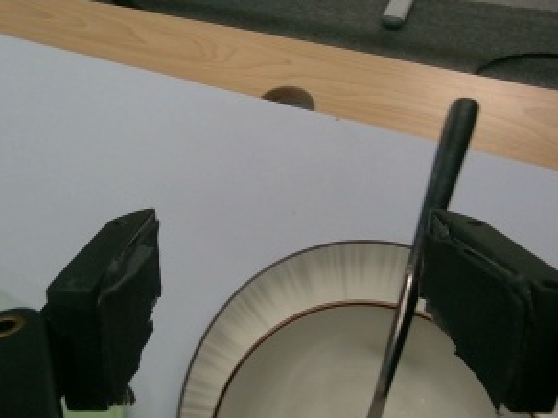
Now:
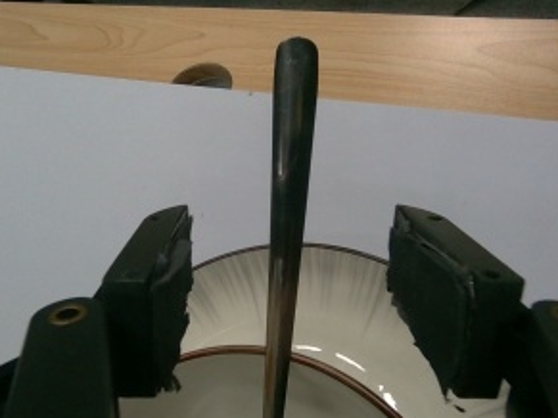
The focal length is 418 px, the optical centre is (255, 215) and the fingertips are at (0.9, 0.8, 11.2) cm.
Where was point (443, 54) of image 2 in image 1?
[496, 111]
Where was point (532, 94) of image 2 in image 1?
out of view
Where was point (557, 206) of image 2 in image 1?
out of view
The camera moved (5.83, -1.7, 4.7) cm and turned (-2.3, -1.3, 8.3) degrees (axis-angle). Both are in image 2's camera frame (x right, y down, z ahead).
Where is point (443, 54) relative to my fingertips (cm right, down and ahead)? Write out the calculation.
In image 1: (496, 111)
Lens distortion: small
With the camera's turn undone = (496, 111) rotated by (2.3, 1.3, -8.3) degrees = (493, 56)
Disparity in x = 493 − 443 = 50 px
Pixels from centre = 493 − 255 = 238 px
Depth = (focal length × move right − pixels from centre × move ahead) ÷ disparity = (418 × 5.83 − 238 × 4.7) ÷ 50 = (2436.94 − 1118.6) ÷ 50 = 1318.34 ÷ 50 = 26.4 cm
Right of the camera ≈ 12.0 cm
Down from the camera ≈ -10.3 cm
From the fingertips = (right, down, depth) − fingertips = (12.0, -10.3, 26.4) − (0.9, 0.8, 11.2) = (11.1, -11.1, 15.2) cm
Between the fingers? no
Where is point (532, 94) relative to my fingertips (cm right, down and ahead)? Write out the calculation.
In image 1: out of view, so can't triangulate
Depth by eye ≈ 23.3 cm
Right of the camera ≈ 15.6 cm
Down from the camera ≈ -6.8 cm
From the fingertips = (right, down, depth) − fingertips = (15.6, -6.8, 23.3) − (0.9, 0.8, 11.2) = (14.7, -7.6, 12.1) cm
Between the fingers? no
